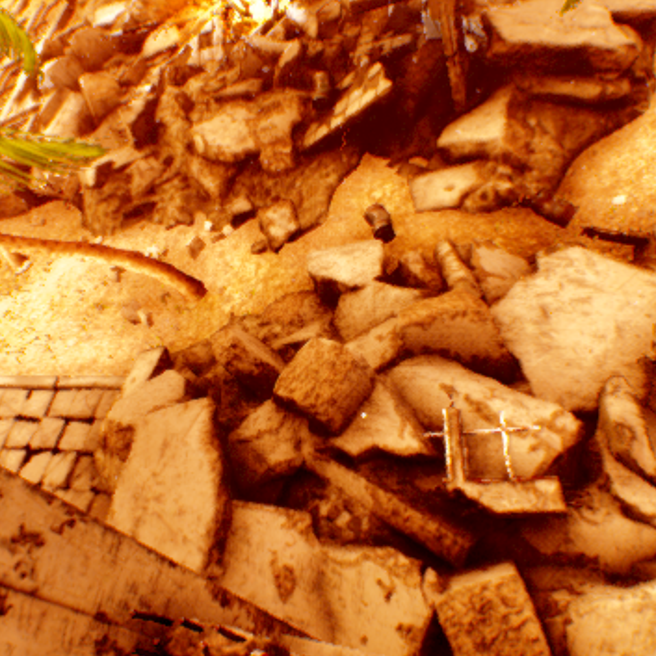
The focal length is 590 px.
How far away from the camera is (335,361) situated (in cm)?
925

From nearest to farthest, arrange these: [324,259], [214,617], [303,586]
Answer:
[214,617], [303,586], [324,259]

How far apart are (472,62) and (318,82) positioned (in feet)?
13.1

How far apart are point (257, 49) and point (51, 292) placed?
954cm

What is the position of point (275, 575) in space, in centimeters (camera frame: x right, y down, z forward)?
(-81, 372, 883)

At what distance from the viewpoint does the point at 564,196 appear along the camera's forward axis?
1417 centimetres

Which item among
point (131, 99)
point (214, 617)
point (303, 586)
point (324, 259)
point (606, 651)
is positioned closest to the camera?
point (214, 617)

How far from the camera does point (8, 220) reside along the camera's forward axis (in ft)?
67.7

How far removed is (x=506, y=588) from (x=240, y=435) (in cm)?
469

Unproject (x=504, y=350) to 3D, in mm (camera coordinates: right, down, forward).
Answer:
(2915, 381, 10180)

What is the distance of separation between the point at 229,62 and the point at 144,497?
1383cm

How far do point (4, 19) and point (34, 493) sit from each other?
10.1m

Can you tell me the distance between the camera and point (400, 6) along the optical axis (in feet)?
56.5

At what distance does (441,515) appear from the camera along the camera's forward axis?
341 inches

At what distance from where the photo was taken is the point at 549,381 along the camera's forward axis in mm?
9862

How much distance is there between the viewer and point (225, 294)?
14.8m

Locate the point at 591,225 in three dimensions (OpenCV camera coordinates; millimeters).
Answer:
(5709, -2220, 13495)

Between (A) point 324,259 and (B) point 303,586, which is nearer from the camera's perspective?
(B) point 303,586

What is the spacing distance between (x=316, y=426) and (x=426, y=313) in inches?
103

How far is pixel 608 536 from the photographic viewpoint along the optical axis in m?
7.99

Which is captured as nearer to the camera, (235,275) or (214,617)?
(214,617)

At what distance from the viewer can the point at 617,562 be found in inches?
311

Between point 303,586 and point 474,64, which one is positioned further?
point 474,64
